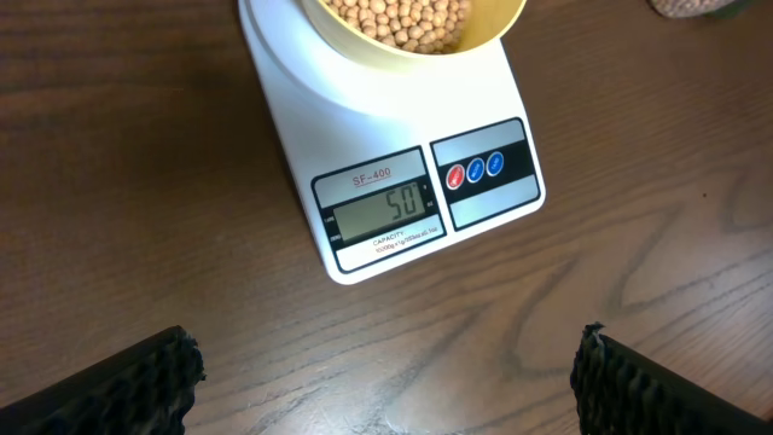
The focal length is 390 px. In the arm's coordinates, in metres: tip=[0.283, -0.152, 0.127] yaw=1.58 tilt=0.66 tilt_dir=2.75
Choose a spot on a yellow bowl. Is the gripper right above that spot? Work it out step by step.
Yellow bowl: pixel (364, 54)
Spot straight below the gripper: (318, 310)
Gap right in the picture ~ 0.008 m
Gap up in the picture ~ 0.119 m
Picture right, in the arm's axes = (cos(yaw), sin(yaw)) = (cos(1.58), sin(1.58)) = (-0.009, 1.000)
Picture up, in the arm's axes = (-sin(yaw), cos(yaw)) = (-1.000, -0.009)
Move = gap right * picture right + gap up * picture up = 0.008 * (-0.009, 1.000) + 0.119 * (-1.000, -0.009) = (-0.119, 0.007) m
New position = tip + move = (0.283, -0.152) + (-0.119, 0.007) = (0.164, -0.145) m
Distance to move = sqrt((-0.119)**2 + 0.007**2) = 0.119 m
Lined up (within 0.02 m)? 0.119 >= 0.02, so no
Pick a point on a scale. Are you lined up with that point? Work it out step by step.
Scale: pixel (408, 144)
Spot straight below the gripper: (318, 310)
Gap right in the picture ~ 0.045 m
Gap up in the picture ~ 0.095 m
Picture right, in the arm's axes = (cos(yaw), sin(yaw)) = (cos(1.58), sin(1.58)) = (-0.009, 1.000)
Picture up, in the arm's axes = (-sin(yaw), cos(yaw)) = (-1.000, -0.009)
Move = gap right * picture right + gap up * picture up = 0.045 * (-0.009, 1.000) + 0.095 * (-1.000, -0.009) = (-0.095, 0.044) m
New position = tip + move = (0.283, -0.152) + (-0.095, 0.044) = (0.188, -0.108) m
Distance to move = sqrt((-0.095)**2 + 0.044**2) = 0.105 m
Lined up (within 0.02 m)? 0.105 >= 0.02, so no
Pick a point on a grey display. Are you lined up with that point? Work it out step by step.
Grey display: pixel (393, 206)
Spot straight below the gripper: (318, 310)
Gap right in the picture ~ 0.038 m
Gap up in the picture ~ 0.060 m
Picture right, in the arm's axes = (cos(yaw), sin(yaw)) = (cos(1.58), sin(1.58)) = (-0.009, 1.000)
Picture up, in the arm's axes = (-sin(yaw), cos(yaw)) = (-1.000, -0.009)
Move = gap right * picture right + gap up * picture up = 0.038 * (-0.009, 1.000) + 0.060 * (-1.000, -0.009) = (-0.060, 0.037) m
New position = tip + move = (0.283, -0.152) + (-0.060, 0.037) = (0.223, -0.115) m
Distance to move = sqrt((-0.060)**2 + 0.037**2) = 0.070 m
Lined up (within 0.02 m)? 0.070 >= 0.02, so no
